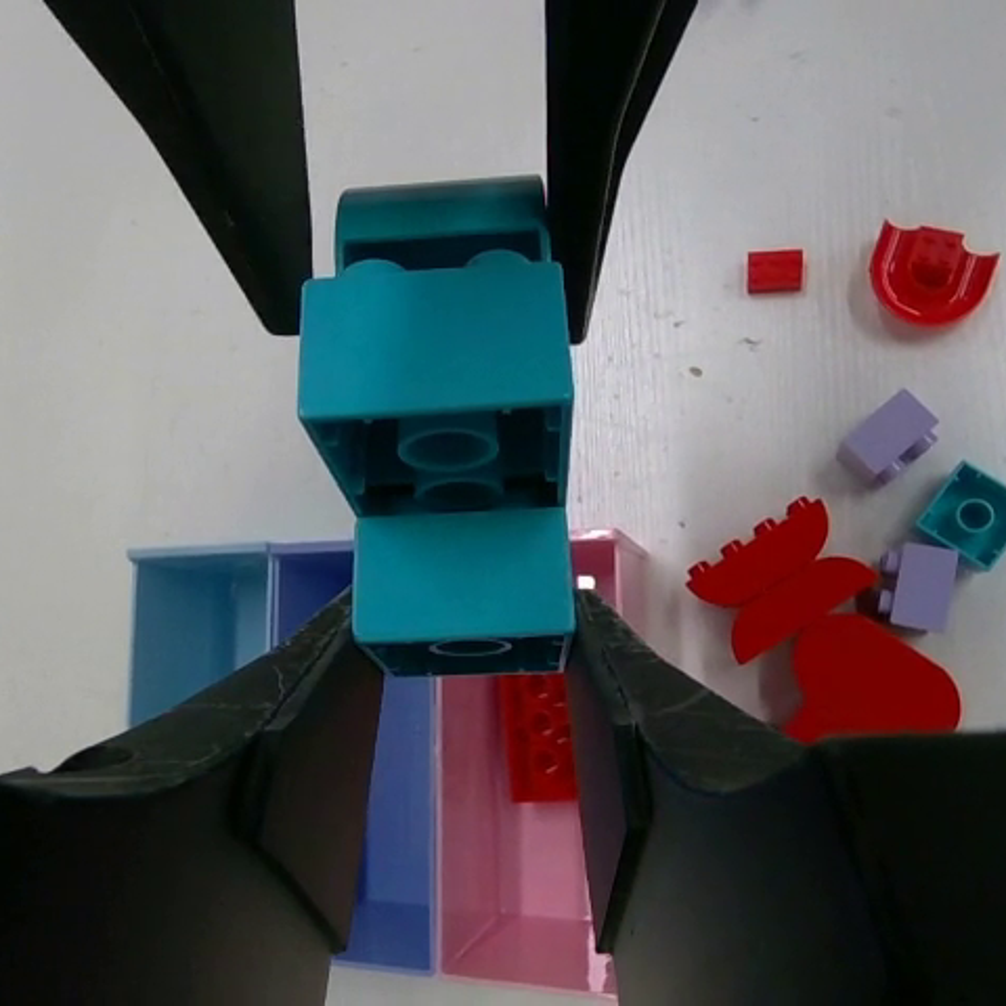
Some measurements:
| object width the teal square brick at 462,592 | 3.1 centimeters |
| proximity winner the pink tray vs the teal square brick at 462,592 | the teal square brick |
